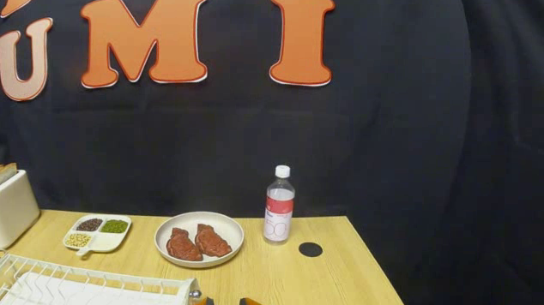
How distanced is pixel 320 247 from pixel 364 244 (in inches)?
4.06

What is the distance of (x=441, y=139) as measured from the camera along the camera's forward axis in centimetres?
71.3

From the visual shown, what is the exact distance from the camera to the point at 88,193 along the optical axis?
0.707m

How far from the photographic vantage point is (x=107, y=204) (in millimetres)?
723

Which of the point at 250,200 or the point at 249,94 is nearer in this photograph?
the point at 249,94

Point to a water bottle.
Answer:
[279,206]

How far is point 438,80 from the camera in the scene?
26.35 inches

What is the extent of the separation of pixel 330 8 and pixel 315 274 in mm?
682

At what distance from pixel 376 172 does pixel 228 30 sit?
1.845 feet

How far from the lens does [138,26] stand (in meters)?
0.576

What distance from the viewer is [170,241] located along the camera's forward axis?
530 mm

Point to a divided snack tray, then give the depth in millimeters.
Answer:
(97, 234), 514 millimeters

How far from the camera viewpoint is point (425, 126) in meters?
0.707

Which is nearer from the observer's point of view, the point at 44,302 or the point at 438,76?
the point at 44,302

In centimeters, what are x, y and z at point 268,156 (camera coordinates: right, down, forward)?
(-0.7, 1.1, 71.1)

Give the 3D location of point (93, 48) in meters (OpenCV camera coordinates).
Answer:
(-0.441, -0.334, 0.581)

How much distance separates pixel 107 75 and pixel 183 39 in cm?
22.2

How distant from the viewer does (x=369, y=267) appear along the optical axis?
1.617ft
